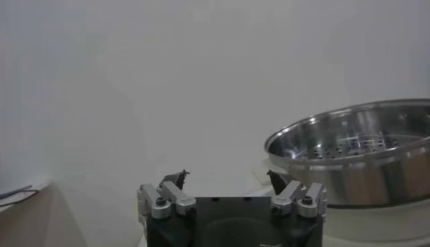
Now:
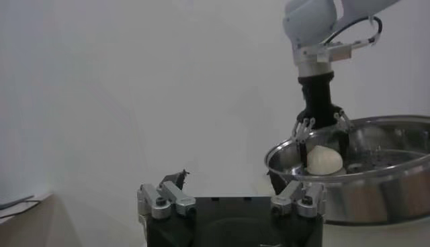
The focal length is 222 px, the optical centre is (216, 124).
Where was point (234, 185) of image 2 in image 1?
[234, 173]
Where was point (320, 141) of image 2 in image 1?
[321, 127]
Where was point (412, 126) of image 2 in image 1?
[414, 109]
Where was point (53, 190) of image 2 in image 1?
[52, 181]
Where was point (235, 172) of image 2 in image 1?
[234, 160]
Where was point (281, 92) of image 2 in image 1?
[281, 79]
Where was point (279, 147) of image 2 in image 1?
[279, 134]
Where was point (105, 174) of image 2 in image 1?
[103, 164]
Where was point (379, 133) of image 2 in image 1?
[380, 118]
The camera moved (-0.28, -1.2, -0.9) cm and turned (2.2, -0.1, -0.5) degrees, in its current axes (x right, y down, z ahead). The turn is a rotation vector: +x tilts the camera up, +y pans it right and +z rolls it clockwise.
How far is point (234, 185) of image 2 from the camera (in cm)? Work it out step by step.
In image 1: (234, 173)
Lens distortion: small
Without the rotation = (234, 173) rotated by (-2.2, 0.1, 0.5) degrees = (234, 182)
Parallax in y = 182 − 185 = -3 px, too small to triangulate
Depth by eye ≈ 72.1 cm
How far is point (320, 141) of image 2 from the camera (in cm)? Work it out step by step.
In image 1: (321, 127)
Lens distortion: small
Without the rotation = (321, 127) rotated by (-2.2, 0.1, 0.5) degrees = (322, 136)
Parallax in y = 136 − 141 = -5 px, too small to triangulate
Depth by eye ≈ 48.3 cm
